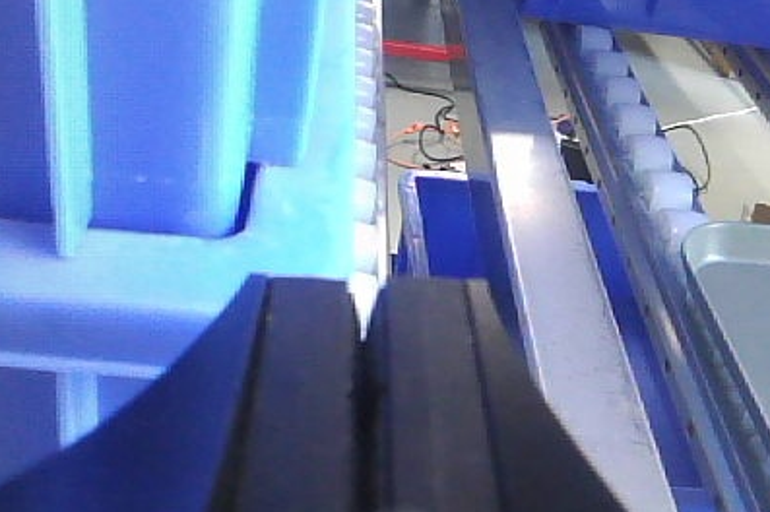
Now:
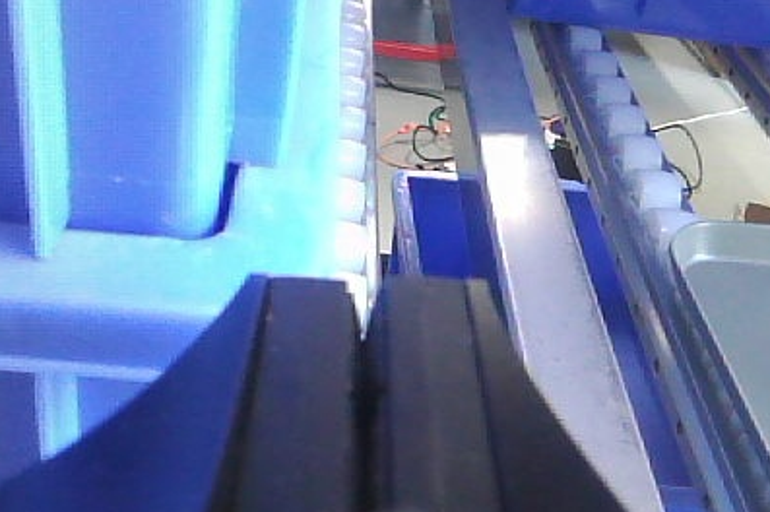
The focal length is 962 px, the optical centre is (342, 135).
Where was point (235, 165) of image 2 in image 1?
[255, 165]
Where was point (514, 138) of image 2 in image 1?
[524, 138]
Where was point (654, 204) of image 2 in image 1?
[665, 205]
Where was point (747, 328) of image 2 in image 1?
[760, 330]
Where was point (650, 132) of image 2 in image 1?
[660, 133]
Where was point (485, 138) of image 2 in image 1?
[496, 138]
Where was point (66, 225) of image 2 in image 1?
[89, 224]
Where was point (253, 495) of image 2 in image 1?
on the gripper
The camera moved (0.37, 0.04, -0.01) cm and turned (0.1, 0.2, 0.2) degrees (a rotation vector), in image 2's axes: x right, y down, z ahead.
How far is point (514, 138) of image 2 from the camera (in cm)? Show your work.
Match in image 1: (524, 138)
Lens distortion: small
Without the rotation = (524, 138) rotated by (-0.1, -0.2, -0.2) degrees = (521, 139)
Disparity in x = 521 - 514 = 7 px, too small to triangulate
Depth by eye ~ 55.6 cm
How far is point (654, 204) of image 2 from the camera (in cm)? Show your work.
Match in image 1: (665, 205)
Lens distortion: small
Without the rotation = (665, 205) rotated by (-0.1, -0.2, -0.2) degrees = (662, 205)
Disparity in x = 662 - 654 = 8 px, too small to triangulate
Depth by eye ~ 51.4 cm
